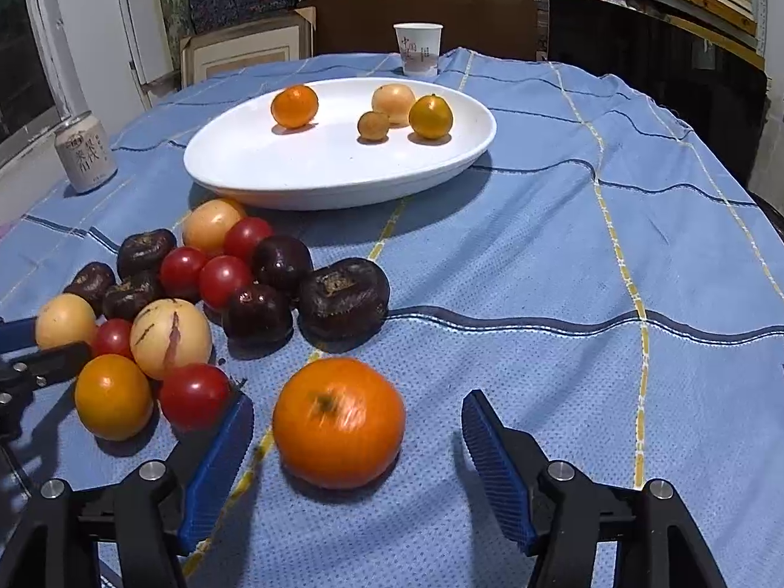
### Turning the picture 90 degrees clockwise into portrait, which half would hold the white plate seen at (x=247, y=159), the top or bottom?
top

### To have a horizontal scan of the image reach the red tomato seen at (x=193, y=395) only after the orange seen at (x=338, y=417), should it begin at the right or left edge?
right

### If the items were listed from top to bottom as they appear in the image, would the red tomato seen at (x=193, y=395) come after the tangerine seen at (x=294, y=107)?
yes

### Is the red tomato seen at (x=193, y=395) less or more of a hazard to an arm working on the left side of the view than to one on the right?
more

